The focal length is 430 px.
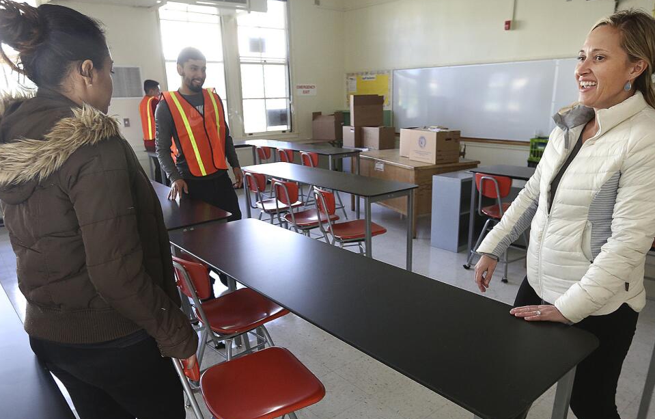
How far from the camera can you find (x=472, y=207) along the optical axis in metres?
3.75

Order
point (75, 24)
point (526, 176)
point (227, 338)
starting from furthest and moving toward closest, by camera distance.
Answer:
point (526, 176), point (227, 338), point (75, 24)

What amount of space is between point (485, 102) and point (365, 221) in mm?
4027

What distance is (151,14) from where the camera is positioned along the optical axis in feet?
20.1

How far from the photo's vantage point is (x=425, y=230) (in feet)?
15.6

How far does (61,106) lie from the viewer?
923mm

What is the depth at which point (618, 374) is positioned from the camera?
123cm

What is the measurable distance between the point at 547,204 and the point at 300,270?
86 centimetres

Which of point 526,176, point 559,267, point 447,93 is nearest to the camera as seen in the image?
point 559,267

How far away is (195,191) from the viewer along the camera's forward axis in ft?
9.39

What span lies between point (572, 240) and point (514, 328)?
30 cm

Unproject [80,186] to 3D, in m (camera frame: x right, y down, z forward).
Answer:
(-0.51, -0.05, 0.88)

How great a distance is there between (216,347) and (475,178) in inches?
95.3

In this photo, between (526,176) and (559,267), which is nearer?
(559,267)

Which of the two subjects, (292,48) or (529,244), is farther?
(292,48)

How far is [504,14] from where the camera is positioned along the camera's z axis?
5.93 meters

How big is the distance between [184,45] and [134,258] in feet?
21.1

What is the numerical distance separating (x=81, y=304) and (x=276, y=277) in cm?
71

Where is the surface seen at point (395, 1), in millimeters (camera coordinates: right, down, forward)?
(1090, -3338, 7128)

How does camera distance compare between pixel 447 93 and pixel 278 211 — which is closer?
pixel 278 211

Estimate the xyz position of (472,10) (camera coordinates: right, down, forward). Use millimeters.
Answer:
(2024, -2777, 6240)

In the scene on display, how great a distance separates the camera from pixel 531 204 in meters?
1.48

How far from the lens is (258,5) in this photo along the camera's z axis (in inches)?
260
